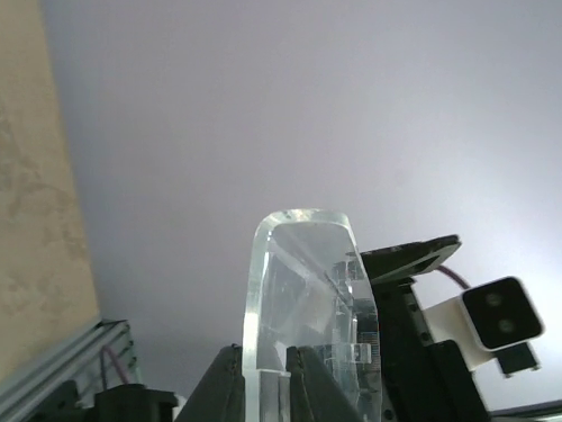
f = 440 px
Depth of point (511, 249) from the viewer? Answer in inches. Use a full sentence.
The depth of point (511, 249) is 30.2 in.
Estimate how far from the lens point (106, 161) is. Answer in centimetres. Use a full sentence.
Point (106, 161) lies at roughly 72.6 cm from the camera.
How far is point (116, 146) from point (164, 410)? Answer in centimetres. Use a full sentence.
The 3D distance between point (116, 146) and point (164, 410) comes to 44.9 cm.
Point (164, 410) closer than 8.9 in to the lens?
Nope.
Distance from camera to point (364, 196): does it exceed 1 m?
Nope.
